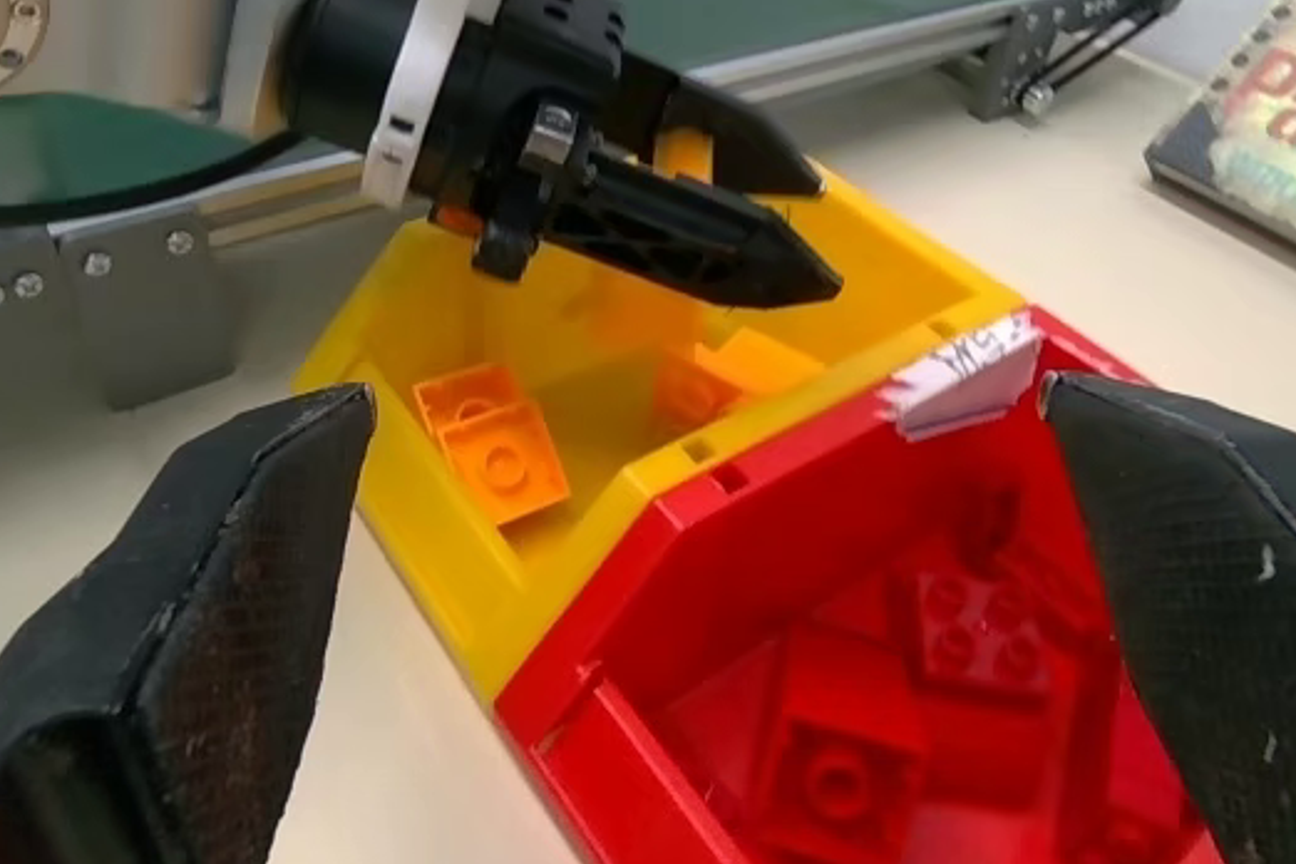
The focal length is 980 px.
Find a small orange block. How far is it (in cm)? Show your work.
Position in the image: (505, 460)
Opposite edges: (484, 413), (526, 514)
Apparent span = sqrt((526 - 484)**2 + (514 - 413)**2) = 109 px
True span ~ 3.1 cm
Distance = focal length * true span / apparent span = 980 * 3.1 / 109 = 27.9 cm
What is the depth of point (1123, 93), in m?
0.591
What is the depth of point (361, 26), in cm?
20.6
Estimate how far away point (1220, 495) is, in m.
0.075
